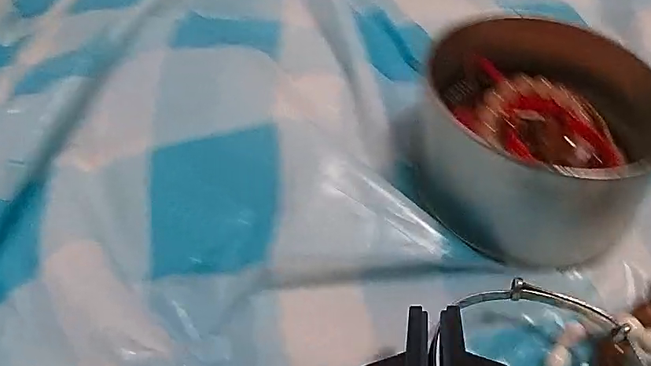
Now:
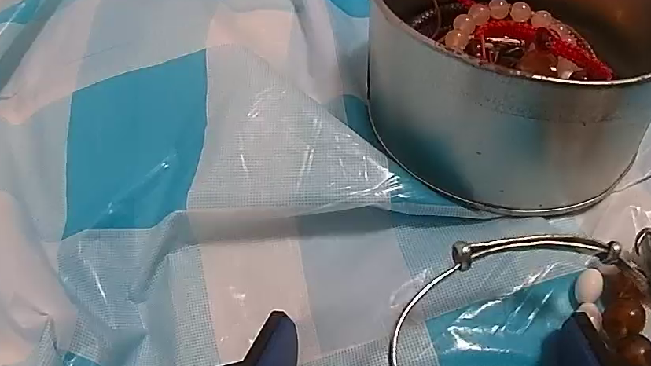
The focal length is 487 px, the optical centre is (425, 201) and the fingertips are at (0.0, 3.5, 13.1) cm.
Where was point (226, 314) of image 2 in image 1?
[302, 347]
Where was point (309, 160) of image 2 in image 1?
[371, 224]
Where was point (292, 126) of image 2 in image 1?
[354, 193]
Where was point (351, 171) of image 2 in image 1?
[407, 233]
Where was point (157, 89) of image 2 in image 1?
[231, 154]
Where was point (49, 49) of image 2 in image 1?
[116, 101]
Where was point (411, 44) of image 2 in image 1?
[455, 132]
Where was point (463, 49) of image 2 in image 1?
[496, 130]
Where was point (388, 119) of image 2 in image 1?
[432, 184]
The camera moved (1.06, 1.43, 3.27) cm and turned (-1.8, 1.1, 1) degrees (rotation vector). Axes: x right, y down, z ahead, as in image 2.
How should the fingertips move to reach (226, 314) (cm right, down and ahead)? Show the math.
Match in image 1: (302, 347)
Lens distortion: too large to triangulate
Estimated depth ≈ 11.6 cm
Right of the camera ≈ -5.1 cm
Down from the camera ≈ 2.9 cm
From the fingertips = (right, down, depth) - fingertips = (-5.1, 2.9, 11.6) - (0.0, 3.5, 13.1) = (-5.1, -0.6, -1.5) cm
Would the fingertips close on that exact spot? no
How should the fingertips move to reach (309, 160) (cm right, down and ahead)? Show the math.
Match in image 1: (371, 224)
Lens distortion: small
With the camera's turn undone = (371, 224) rotated by (1.8, -1.1, -1) degrees = (362, 210)
Disparity in x = 362 - 309 = 53 px
Pixels from centre = 362 - 425 = -63 px
Depth = (focal length * move right - pixels from centre * move ahead) / disparity = (487 * 1.06 - (-63) * 3.27) / 53 = (516.22 - (-206.01)) / 53 = 722.23 / 53 = 13.6 cm
Right of the camera = (x - centre x) * depth / focal length = (309 - 425) * 13.6 / 487 = -3.2 cm
Down from the camera = (y - centre y) * depth / focal length = (160 - 201) * 13.6 / 487 = -1.1 cm
From the fingertips = (right, down, depth) - fingertips = (-3.2, -1.1, 13.6) - (0.0, 3.5, 13.1) = (-3.2, -4.6, 0.5) cm
Would the fingertips close on that exact spot? no
